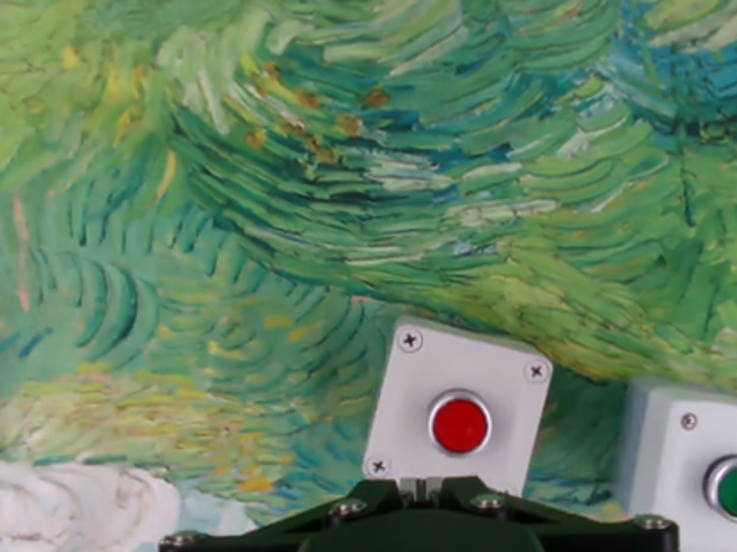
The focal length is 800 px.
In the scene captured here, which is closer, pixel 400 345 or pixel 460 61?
pixel 400 345

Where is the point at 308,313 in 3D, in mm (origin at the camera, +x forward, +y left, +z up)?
(443, 33, -21)

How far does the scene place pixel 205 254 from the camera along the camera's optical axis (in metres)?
0.45

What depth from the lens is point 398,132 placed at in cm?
43.8

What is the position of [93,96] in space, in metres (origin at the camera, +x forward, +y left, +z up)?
(0.444, 0.147, 0.096)

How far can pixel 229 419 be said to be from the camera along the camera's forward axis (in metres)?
0.45

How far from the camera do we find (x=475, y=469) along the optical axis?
0.36 m

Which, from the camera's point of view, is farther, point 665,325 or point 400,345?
point 665,325

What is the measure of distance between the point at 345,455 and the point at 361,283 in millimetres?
96

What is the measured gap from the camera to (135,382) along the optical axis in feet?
1.47

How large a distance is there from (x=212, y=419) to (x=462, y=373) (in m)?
0.16

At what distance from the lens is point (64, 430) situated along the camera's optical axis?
45.0 centimetres

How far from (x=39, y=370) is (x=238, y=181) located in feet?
0.49

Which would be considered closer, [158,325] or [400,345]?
[400,345]

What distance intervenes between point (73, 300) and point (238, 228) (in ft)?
0.32

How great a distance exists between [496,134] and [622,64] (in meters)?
0.08

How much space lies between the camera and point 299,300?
0.44 m

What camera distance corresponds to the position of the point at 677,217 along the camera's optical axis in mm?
436

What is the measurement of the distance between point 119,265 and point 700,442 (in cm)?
31.3

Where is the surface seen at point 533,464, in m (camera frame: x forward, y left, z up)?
(0.444, -0.093, -0.106)

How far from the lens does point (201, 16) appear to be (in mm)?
441
